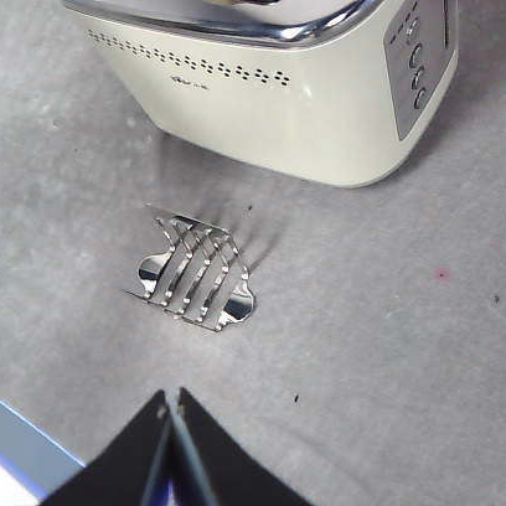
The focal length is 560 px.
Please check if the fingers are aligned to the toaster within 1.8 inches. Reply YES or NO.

NO.

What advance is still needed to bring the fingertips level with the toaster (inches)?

About 9 inches.

